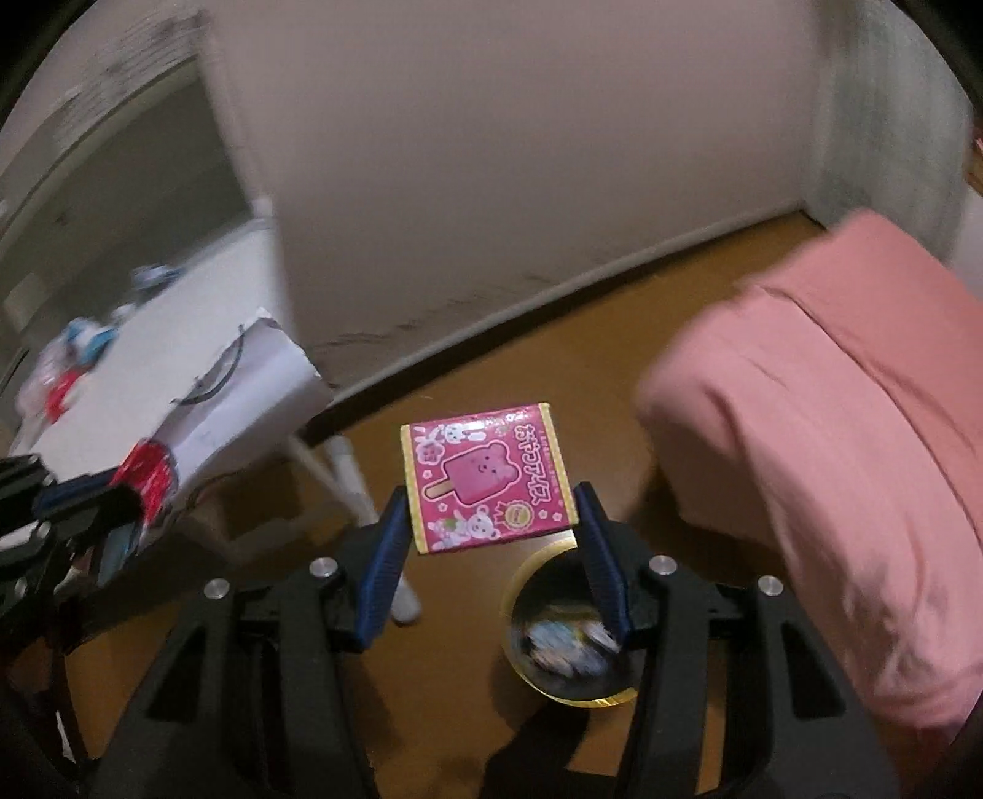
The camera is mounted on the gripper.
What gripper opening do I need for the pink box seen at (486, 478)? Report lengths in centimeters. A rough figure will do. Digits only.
5

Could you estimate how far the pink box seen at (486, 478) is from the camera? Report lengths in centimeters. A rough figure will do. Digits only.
11

